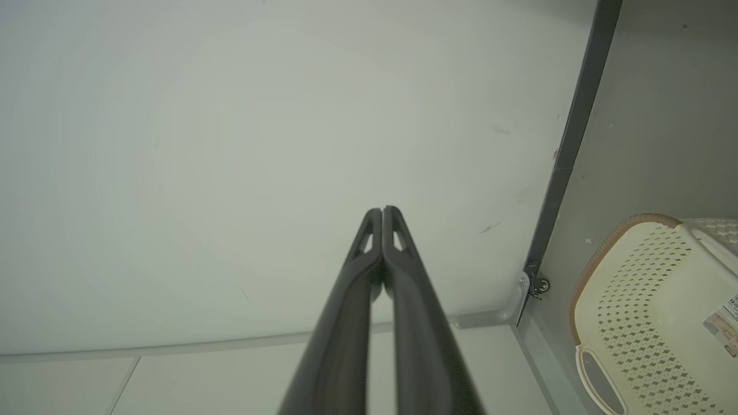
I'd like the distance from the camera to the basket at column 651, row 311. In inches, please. Roughly 17.7 inches.
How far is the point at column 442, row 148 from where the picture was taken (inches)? I'd estimate 22.4 inches.
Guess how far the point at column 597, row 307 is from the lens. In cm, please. Depth: 46.0 centimetres.
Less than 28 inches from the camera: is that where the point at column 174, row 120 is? Yes
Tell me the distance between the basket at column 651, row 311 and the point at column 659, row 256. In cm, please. My estimate is 13.4 centimetres.
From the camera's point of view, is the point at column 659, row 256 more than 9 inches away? Yes
